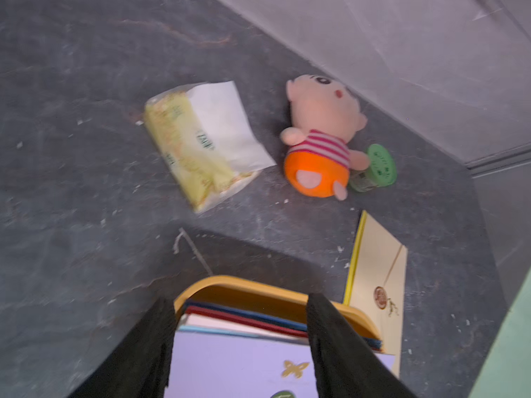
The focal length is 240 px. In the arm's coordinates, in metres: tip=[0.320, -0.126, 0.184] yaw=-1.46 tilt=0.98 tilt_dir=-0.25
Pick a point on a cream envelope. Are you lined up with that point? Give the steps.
Cream envelope: pixel (376, 280)
Spot straight below the gripper: (161, 299)
Gap right in the image ≈ 0.324 m
Gap up in the image ≈ 0.020 m
Image right, in the arm's axes = (cos(yaw), sin(yaw)) = (cos(-1.46), sin(-1.46)) = (0.111, -0.994)
Image up, in the arm's axes = (-sin(yaw), cos(yaw)) = (0.994, 0.111)
Move = gap right · image right + gap up · image up = 0.324 · (0.111, -0.994) + 0.020 · (0.994, 0.111) = (0.056, -0.320) m
Target = tip + move = (0.320, -0.126) + (0.056, -0.320) = (0.376, -0.446) m
Distance to move = √(0.056² + (-0.320)²) = 0.325 m
Lined up (within 0.02 m)? 0.325 ≥ 0.02, so no
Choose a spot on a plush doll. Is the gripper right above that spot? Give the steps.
Plush doll: pixel (327, 117)
Spot straight below the gripper: (161, 299)
Gap right in the image ≈ 0.177 m
Gap up in the image ≈ 0.209 m
Image right, in the arm's axes = (cos(yaw), sin(yaw)) = (cos(-1.46), sin(-1.46)) = (0.111, -0.994)
Image up, in the arm's axes = (-sin(yaw), cos(yaw)) = (0.994, 0.111)
Move = gap right · image right + gap up · image up = 0.177 · (0.111, -0.994) + 0.209 · (0.994, 0.111) = (0.227, -0.153) m
Target = tip + move = (0.320, -0.126) + (0.227, -0.153) = (0.547, -0.279) m
Distance to move = √(0.227² + (-0.153)²) = 0.274 m
Lined up (within 0.02 m)? 0.274 ≥ 0.02, so no
